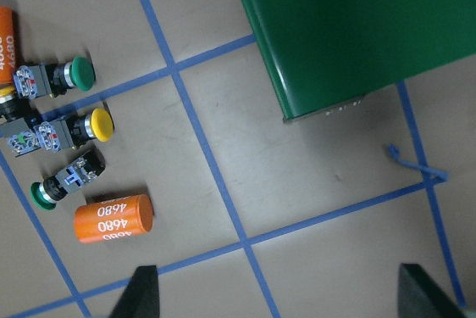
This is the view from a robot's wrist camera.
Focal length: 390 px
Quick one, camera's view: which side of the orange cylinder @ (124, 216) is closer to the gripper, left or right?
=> right
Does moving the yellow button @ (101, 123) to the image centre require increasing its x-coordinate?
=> yes
